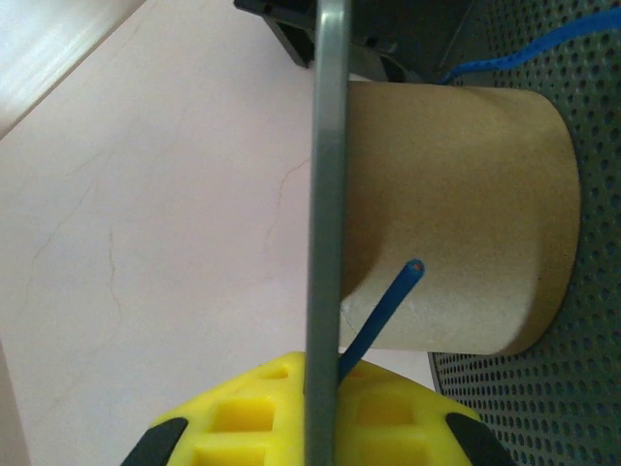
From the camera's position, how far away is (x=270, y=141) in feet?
1.17

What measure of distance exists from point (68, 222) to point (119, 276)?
10.6 centimetres

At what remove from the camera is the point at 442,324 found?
0.10m

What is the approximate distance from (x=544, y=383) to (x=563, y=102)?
0.239 feet

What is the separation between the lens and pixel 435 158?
0.09m

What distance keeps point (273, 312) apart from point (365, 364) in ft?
0.85

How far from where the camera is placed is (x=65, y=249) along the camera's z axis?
0.44 m

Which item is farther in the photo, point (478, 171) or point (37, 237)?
point (37, 237)

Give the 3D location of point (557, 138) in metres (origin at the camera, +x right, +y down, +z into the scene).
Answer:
(0.061, -0.023, 0.093)

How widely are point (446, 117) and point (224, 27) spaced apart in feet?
1.21

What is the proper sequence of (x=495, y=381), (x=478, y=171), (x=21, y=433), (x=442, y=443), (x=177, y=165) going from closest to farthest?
(x=442, y=443) < (x=478, y=171) < (x=495, y=381) < (x=177, y=165) < (x=21, y=433)

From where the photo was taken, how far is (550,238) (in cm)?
9.2

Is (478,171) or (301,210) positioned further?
(301,210)

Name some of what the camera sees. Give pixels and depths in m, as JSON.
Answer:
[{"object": "cardboard core", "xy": [446, 204], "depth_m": 0.091}]

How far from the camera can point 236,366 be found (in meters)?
0.34

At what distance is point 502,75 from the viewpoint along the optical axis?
0.398 ft

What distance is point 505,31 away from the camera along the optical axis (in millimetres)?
120

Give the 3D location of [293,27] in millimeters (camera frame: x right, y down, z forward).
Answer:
(-14, -161, 299)
